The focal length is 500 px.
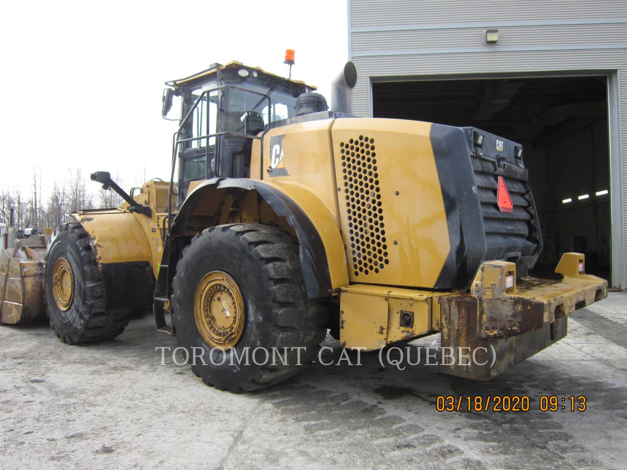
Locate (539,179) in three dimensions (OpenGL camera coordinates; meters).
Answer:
(10.82, 2.66, -23.86)

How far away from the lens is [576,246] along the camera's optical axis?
21.0 meters

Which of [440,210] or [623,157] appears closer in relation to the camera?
[440,210]

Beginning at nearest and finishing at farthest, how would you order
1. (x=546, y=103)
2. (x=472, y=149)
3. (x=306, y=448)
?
1. (x=306, y=448)
2. (x=472, y=149)
3. (x=546, y=103)

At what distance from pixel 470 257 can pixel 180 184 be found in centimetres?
335

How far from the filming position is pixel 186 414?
361cm

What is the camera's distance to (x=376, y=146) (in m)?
3.72

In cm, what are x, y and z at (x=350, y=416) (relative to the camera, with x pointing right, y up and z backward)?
(27, -130, -357)

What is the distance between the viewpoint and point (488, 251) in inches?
141

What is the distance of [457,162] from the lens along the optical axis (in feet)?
11.4

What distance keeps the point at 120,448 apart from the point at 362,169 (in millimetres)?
2486

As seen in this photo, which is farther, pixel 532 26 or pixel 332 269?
pixel 532 26

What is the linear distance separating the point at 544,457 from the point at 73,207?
3892 centimetres

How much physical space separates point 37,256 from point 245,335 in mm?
4991

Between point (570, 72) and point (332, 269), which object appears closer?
point (332, 269)

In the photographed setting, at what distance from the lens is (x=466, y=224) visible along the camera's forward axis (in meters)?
3.44

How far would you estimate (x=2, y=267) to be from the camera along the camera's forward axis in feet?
23.4

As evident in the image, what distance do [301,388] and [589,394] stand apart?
2.36m

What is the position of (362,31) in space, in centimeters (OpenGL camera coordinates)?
(108, 447, -1098)

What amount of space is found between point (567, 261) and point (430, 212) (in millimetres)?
1747

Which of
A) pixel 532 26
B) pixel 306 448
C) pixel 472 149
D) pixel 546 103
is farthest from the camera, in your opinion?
pixel 546 103

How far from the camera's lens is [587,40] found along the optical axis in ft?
35.7

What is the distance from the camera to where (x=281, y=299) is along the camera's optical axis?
3.61 m
